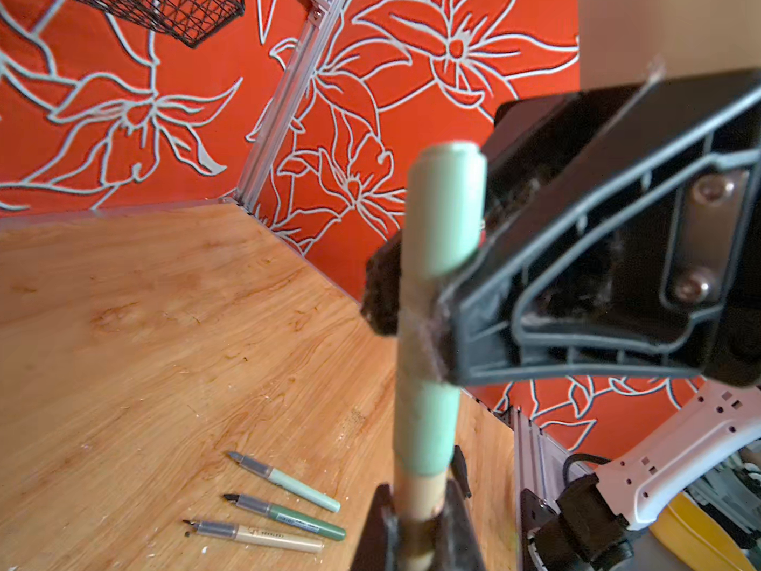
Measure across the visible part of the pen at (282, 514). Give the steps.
Real size ~ 12.1 cm
Edges: (224, 494), (345, 536)
Apparent size = sqrt((345 - 224)**2 + (536 - 494)**2) = 128 px
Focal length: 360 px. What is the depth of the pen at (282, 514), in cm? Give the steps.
Depth = focal length * real size / apparent size = 360 * 12.1 / 128 = 34.0 cm
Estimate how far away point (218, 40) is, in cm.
53.4
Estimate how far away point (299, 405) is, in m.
0.457
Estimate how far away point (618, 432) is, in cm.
75.5
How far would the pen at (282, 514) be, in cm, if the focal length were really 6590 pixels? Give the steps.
Depth = focal length * real size / apparent size = 6590 * 12.1 / 128 = 623.0 cm
